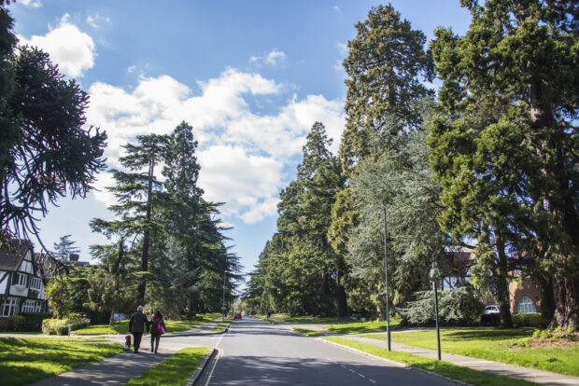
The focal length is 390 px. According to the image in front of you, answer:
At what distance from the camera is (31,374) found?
29.2 feet

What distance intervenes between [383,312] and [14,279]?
1462 inches

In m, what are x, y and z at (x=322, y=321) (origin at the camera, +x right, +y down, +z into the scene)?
(4.47, 17.31, 52.88)

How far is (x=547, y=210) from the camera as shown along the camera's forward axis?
1648cm

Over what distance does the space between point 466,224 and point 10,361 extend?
16.6 meters

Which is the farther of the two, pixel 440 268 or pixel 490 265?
pixel 440 268

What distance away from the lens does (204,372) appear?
450 inches

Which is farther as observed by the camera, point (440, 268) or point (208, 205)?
point (208, 205)

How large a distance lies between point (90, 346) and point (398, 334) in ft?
62.6

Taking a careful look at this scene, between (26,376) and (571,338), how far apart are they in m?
17.8

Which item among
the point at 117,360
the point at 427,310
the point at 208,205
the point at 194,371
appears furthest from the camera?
the point at 208,205

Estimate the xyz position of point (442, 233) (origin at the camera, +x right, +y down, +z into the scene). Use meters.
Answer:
(9.06, 2.41, 23.28)

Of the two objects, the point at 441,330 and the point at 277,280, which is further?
the point at 277,280

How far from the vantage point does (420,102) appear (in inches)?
1036

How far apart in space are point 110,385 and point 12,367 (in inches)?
119

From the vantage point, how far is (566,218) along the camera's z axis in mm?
16656

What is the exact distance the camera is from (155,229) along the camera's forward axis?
32.9m

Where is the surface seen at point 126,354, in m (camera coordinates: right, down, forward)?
(-5.95, 5.92, 14.33)

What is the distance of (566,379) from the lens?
10.2 m

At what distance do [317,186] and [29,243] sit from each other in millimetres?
37143

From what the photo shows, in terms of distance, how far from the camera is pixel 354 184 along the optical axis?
30453mm

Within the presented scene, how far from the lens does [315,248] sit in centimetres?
4791

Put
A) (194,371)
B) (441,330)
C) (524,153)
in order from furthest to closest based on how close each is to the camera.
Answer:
(441,330) > (524,153) > (194,371)
